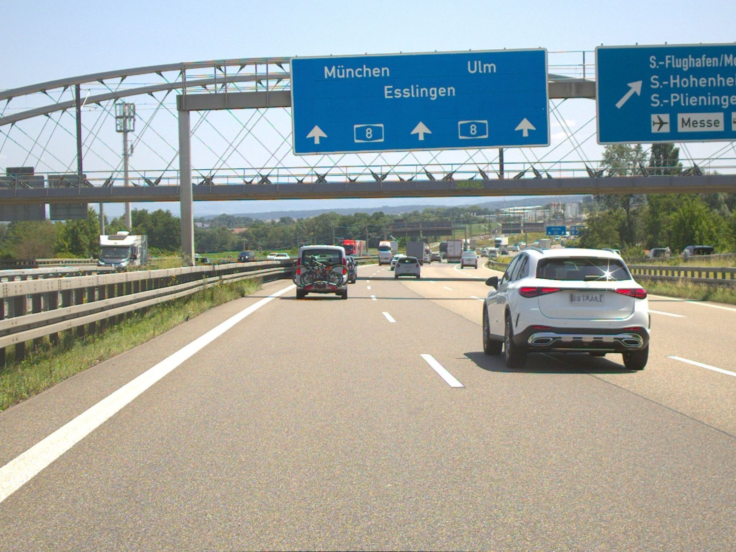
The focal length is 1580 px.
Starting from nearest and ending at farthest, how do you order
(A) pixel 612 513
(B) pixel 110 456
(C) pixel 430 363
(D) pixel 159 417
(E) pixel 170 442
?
(A) pixel 612 513, (B) pixel 110 456, (E) pixel 170 442, (D) pixel 159 417, (C) pixel 430 363

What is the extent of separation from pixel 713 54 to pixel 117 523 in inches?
1990

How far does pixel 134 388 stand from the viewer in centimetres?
1818

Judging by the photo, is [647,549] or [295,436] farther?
[295,436]

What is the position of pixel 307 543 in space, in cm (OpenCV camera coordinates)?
(-33, 144, 853)

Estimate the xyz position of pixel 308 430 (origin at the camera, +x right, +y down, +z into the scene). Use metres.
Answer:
(-0.53, 1.36, 13.99)

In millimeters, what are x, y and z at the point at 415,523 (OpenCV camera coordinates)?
(275, 1439, 9234)

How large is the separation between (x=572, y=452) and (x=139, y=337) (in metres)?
15.6

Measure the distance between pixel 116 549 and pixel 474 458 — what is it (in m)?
4.47

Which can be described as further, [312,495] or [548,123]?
[548,123]

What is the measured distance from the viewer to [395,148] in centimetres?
5675

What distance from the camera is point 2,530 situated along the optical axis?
8.77m

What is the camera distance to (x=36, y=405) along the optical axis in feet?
53.7

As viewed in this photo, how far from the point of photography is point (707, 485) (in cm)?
1093

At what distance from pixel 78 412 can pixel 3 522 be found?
6.18 m

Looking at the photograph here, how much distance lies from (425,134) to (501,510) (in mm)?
47492

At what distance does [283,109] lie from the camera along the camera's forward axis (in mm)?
57686

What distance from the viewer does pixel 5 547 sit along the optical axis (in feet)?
27.6

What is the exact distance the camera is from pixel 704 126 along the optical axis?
56770mm

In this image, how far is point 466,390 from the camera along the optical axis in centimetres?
1841

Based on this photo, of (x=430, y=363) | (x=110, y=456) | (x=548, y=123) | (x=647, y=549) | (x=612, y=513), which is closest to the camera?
(x=647, y=549)

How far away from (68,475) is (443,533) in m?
3.33

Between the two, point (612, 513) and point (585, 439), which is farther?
point (585, 439)
